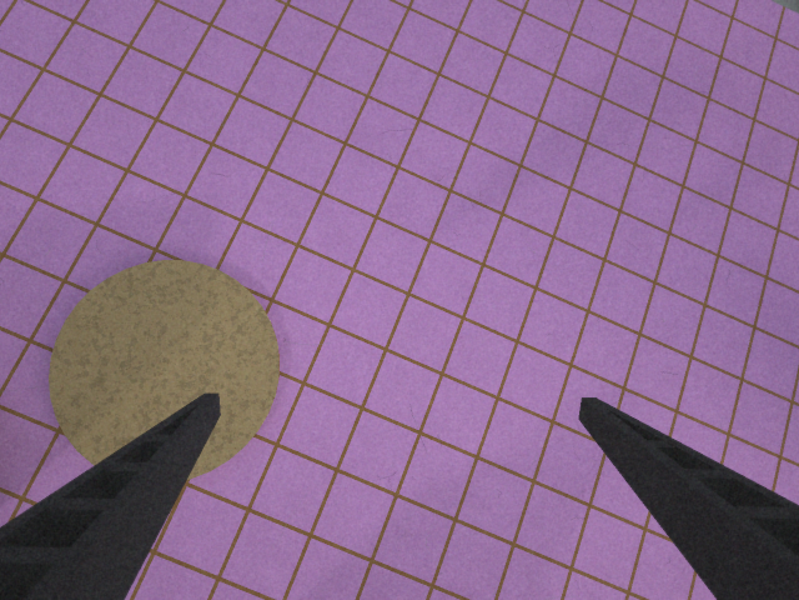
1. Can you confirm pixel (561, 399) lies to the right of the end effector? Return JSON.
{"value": true}
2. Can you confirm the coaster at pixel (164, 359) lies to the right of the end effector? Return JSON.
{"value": false}
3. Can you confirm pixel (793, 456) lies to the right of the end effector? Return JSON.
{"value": true}
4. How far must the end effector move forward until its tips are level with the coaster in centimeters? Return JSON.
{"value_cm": 6.2}
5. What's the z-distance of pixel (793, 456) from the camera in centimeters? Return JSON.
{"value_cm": 21.4}
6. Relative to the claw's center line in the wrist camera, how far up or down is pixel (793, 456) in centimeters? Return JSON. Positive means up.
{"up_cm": -6.8}
